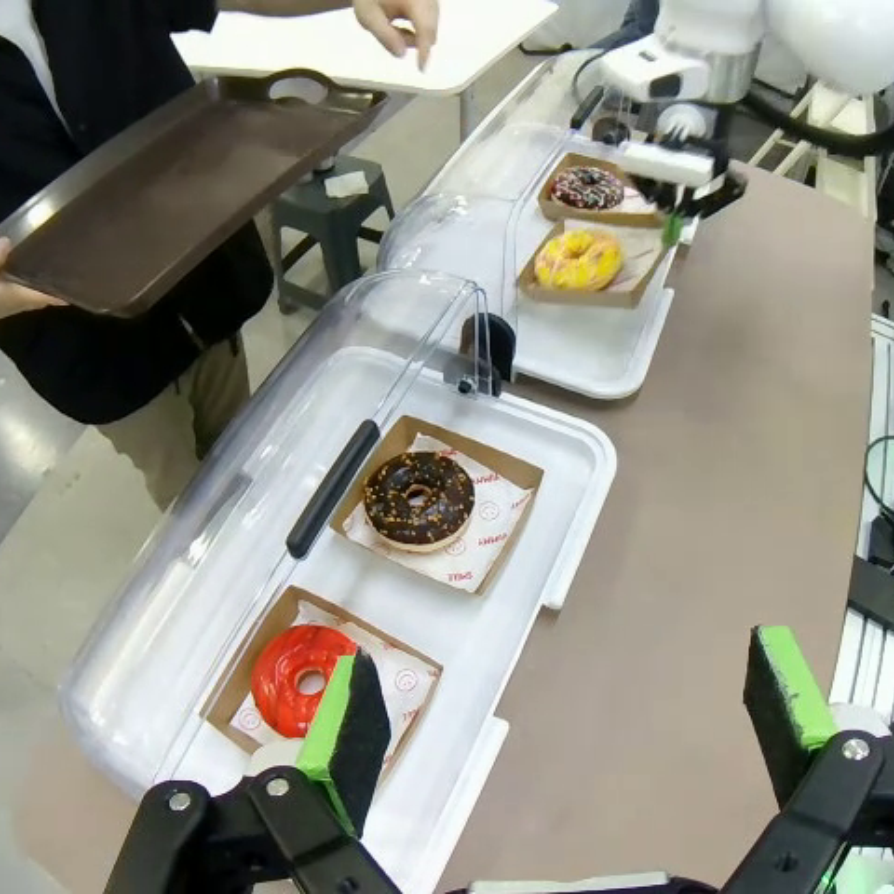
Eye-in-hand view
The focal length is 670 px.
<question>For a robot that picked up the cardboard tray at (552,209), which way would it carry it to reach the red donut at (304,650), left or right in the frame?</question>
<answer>left</answer>
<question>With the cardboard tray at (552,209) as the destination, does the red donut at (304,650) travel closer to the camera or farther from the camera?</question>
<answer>farther</answer>
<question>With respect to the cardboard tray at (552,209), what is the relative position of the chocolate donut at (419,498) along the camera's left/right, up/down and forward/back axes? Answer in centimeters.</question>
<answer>13.2 centimetres left; 34.0 centimetres down; 23.1 centimetres back</answer>
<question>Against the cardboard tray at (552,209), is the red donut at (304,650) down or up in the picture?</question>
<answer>down</answer>
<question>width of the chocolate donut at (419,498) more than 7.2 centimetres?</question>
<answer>yep</answer>
